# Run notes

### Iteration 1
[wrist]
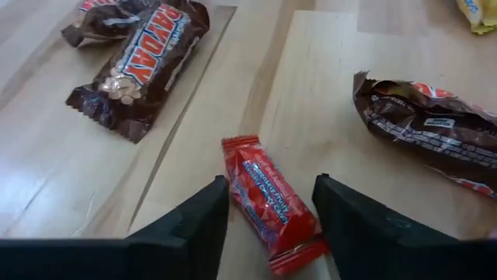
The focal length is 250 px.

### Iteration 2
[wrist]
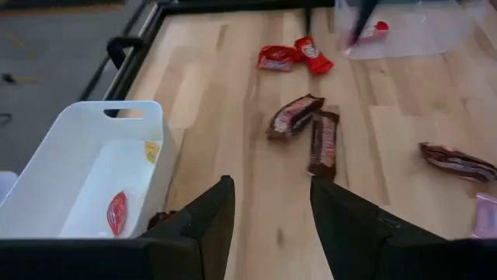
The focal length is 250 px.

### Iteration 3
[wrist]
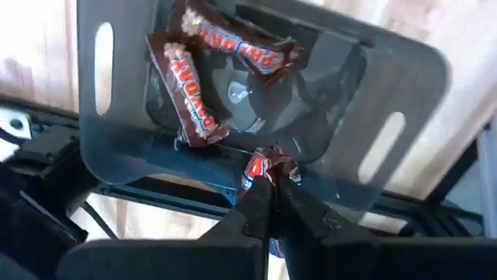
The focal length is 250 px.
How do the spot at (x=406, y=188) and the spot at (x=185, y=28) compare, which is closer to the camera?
Should be the spot at (x=185, y=28).
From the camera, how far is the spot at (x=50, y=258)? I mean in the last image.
About 13.9 centimetres.
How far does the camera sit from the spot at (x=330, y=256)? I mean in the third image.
The depth is 5.0 centimetres.
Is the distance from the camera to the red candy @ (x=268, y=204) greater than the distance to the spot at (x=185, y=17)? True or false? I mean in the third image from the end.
False
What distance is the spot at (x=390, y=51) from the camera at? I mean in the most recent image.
Roughly 20.5 centimetres from the viewpoint.
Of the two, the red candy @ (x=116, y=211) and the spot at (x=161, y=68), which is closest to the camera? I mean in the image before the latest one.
The red candy @ (x=116, y=211) is the nearer one.
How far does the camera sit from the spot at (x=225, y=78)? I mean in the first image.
Around 15.1 centimetres.
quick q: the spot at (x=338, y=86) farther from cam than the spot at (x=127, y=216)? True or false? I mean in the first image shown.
True
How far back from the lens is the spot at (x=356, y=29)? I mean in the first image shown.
Roughly 16.3 centimetres from the viewpoint.
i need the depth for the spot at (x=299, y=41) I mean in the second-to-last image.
Somewhere near 44.6 centimetres.
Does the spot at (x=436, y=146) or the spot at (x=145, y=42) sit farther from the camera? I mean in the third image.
the spot at (x=436, y=146)
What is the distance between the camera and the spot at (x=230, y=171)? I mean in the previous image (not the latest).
33.6 centimetres, roughly.
